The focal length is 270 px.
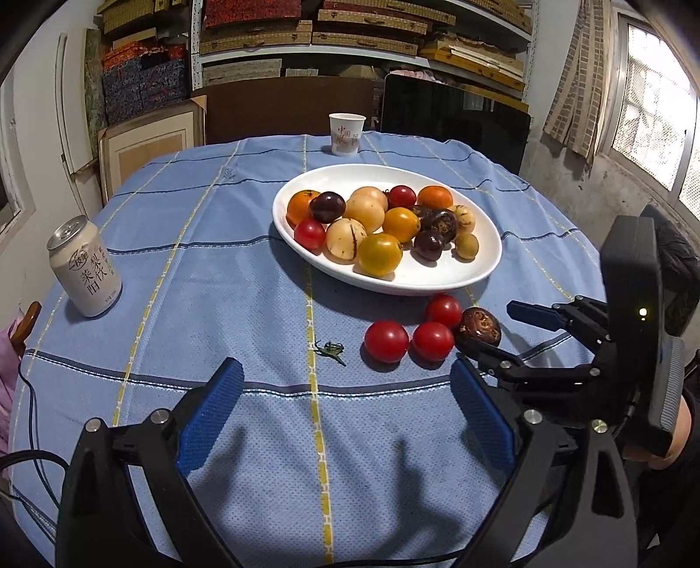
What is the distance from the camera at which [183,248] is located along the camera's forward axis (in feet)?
0.866

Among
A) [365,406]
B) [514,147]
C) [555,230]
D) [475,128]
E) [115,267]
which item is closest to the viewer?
[365,406]

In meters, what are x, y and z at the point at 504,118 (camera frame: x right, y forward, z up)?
(0.943, 1.162, 1.014)

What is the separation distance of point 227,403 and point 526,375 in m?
0.163

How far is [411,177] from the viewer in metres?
0.370

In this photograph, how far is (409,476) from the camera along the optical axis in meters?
0.134

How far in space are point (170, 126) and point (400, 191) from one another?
1.280 m

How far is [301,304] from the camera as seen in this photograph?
22.3cm

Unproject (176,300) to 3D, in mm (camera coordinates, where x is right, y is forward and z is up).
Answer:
(-157, 214, -11)

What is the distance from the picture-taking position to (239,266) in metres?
0.251

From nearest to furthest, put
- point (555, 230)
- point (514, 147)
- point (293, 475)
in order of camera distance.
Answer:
point (293, 475) → point (555, 230) → point (514, 147)

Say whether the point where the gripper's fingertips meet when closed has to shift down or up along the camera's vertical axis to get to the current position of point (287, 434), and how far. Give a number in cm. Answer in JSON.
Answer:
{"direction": "down", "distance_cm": 5.7}

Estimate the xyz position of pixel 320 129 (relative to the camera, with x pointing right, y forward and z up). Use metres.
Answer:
(-0.129, 1.163, 0.786)

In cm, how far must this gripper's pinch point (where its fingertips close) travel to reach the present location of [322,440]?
6.5

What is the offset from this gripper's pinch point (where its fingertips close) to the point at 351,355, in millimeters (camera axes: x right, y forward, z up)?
(4, 66, -15)

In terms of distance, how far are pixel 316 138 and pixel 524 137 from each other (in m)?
1.526

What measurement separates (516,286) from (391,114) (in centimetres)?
120.6

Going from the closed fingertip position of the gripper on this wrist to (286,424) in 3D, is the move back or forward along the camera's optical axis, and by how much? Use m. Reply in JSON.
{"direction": "forward", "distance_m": 0.023}

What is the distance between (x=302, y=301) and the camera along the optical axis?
22.6 centimetres

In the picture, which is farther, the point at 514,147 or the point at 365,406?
the point at 514,147

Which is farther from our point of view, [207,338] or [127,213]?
[127,213]

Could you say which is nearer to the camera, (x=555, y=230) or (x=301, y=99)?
(x=555, y=230)

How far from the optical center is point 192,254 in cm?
26.0

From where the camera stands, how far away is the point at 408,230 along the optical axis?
26.2 centimetres

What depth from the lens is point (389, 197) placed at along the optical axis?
289 mm

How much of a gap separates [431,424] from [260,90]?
1397 millimetres

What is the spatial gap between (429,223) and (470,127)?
4.518ft
